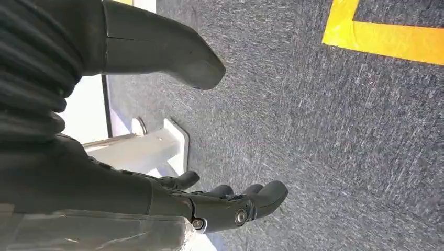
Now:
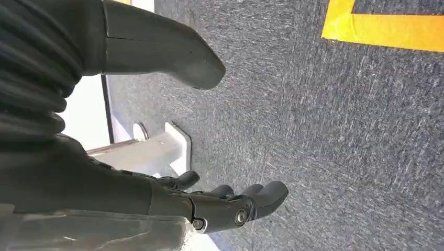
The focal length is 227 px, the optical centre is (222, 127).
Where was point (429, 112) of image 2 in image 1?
[423, 123]
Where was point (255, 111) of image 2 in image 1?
[254, 112]
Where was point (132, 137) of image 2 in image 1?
[130, 132]
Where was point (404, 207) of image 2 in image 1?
[395, 213]
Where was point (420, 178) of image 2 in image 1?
[411, 186]
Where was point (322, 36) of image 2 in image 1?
[323, 41]
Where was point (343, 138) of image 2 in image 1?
[339, 143]
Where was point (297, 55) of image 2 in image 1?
[297, 58]
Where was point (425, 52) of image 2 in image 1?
[422, 63]
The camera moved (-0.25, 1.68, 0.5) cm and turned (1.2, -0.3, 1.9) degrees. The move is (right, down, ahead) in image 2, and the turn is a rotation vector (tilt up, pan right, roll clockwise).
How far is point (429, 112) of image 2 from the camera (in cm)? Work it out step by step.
Same point in image 1: (423, 123)
Lens distortion: small
Corrected for the turn = (423, 123) rotated by (-1.2, 0.3, -1.9) degrees = (425, 121)
Disparity in y = 121 - 112 = 9 px, too small to triangulate
Estimated depth ≈ 44.4 cm
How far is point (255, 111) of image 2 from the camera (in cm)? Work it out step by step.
Same point in image 1: (254, 112)
Lens distortion: small
Corrected for the turn = (254, 112) rotated by (-1.2, 0.3, -1.9) degrees = (255, 116)
Disparity in y = 116 - 111 = 5 px, too small to triangulate
Estimated depth ≈ 81.0 cm
